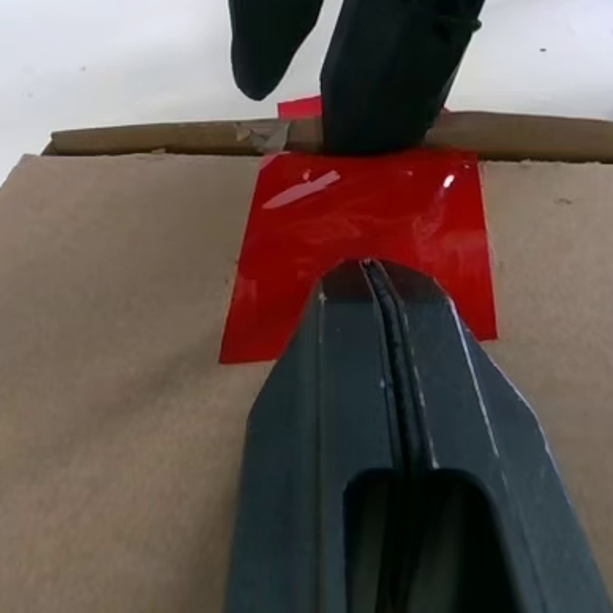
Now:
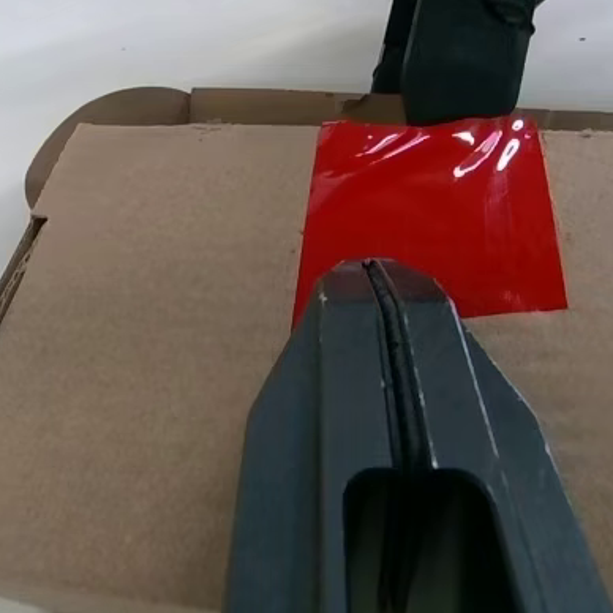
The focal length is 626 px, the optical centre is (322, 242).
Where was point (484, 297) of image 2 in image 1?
hidden
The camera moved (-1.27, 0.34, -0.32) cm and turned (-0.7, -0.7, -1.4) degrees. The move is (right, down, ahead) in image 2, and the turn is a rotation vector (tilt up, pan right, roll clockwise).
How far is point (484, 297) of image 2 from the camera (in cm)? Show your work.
Same point in image 1: hidden, so can't triangulate
Estimated depth ≈ 10.5 cm
